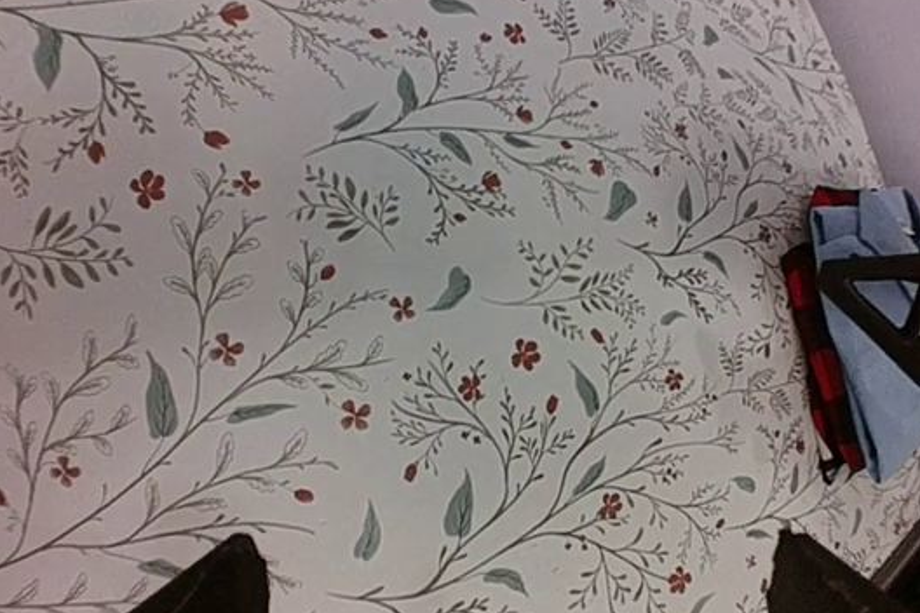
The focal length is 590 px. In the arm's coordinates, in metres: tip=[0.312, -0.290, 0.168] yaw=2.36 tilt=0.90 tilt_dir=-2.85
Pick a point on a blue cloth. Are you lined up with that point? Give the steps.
Blue cloth: pixel (896, 413)
Spot straight below the gripper: (317, 500)
Gap right in the image ~ 0.401 m
Gap up in the image ~ 0.036 m
Image right, in the arm's axes = (cos(yaw), sin(yaw)) = (cos(2.36), sin(2.36)) = (-0.710, 0.704)
Image up, in the arm's axes = (-sin(yaw), cos(yaw)) = (-0.704, -0.710)
Move = gap right * image right + gap up * image up = 0.401 * (-0.710, 0.704) + 0.036 * (-0.704, -0.710) = (-0.310, 0.257) m
Target = tip + move = (0.312, -0.290) + (-0.310, 0.257) = (0.002, -0.033) m
Length of the move = sqrt((-0.310)**2 + 0.257**2) = 0.403 m
Lined up (within 0.02 m)? 0.403 >= 0.02, so no
